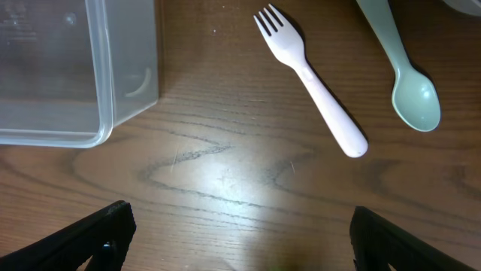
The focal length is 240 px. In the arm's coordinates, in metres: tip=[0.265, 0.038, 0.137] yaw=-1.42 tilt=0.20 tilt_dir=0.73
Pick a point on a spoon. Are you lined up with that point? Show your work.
Spoon: pixel (415, 96)
Where the gripper would land: (256, 130)
Error right in the image ≈ 0.134 m
Error up in the image ≈ 0.037 m
Image right, in the arm's axes = (cos(yaw), sin(yaw)) = (cos(-1.42), sin(-1.42)) = (0.150, -0.989)
Image up, in the arm's axes = (-sin(yaw), cos(yaw)) = (0.989, 0.150)
Move = error right · image right + error up · image up = 0.134 · (0.150, -0.989) + 0.037 · (0.989, 0.150) = (0.057, -0.127) m
New position = tip + move = (0.265, 0.038) + (0.057, -0.127) = (0.322, -0.089) m
Distance to move = √(0.057² + (-0.127)²) = 0.139 m
Lined up (within 0.02 m)? 0.139 ≥ 0.02, so no
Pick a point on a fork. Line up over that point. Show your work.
Fork: pixel (282, 38)
Where the gripper would land: (256, 130)
Error right in the image ≈ 0.022 m
Error up in the image ≈ 0.084 m
Image right, in the arm's axes = (cos(yaw), sin(yaw)) = (cos(-1.42), sin(-1.42)) = (0.150, -0.989)
Image up, in the arm's axes = (-sin(yaw), cos(yaw)) = (0.989, 0.150)
Move = error right · image right + error up · image up = 0.022 · (0.150, -0.989) + 0.084 · (0.989, 0.150) = (0.086, -0.009) m
New position = tip + move = (0.265, 0.038) + (0.086, -0.009) = (0.351, 0.029) m
Distance to move = √(0.086² + (-0.009)²) = 0.086 m
Lined up before moving (within 0.02 m)? 0.086 ≥ 0.02, so no
